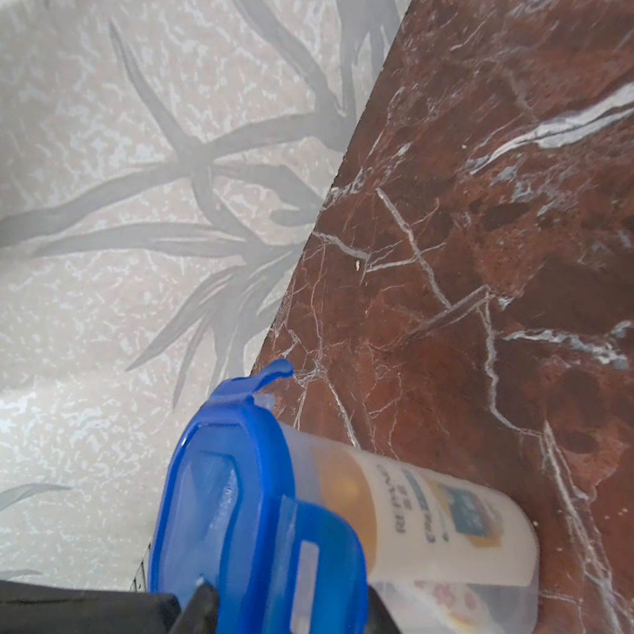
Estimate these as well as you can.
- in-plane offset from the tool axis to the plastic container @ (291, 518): 0.2 cm right / 1.6 cm up
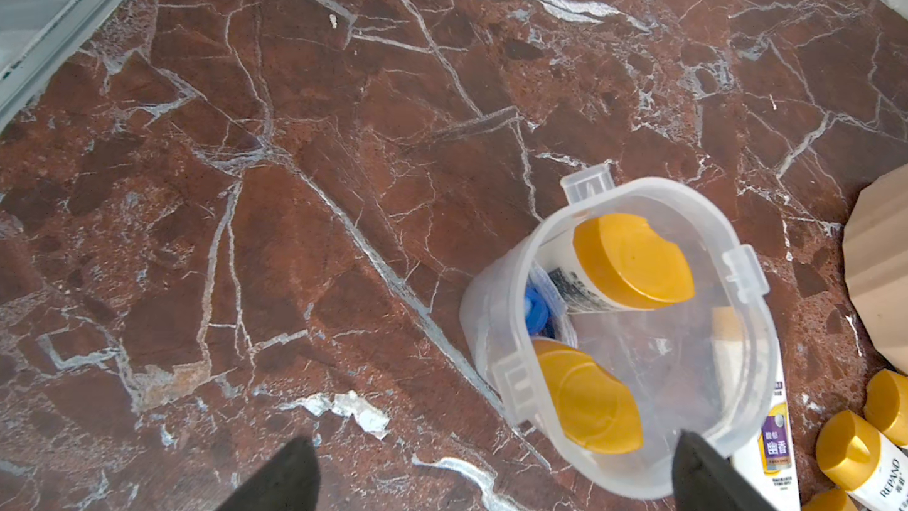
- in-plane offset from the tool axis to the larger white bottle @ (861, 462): 22.6 cm right / 15.2 cm down
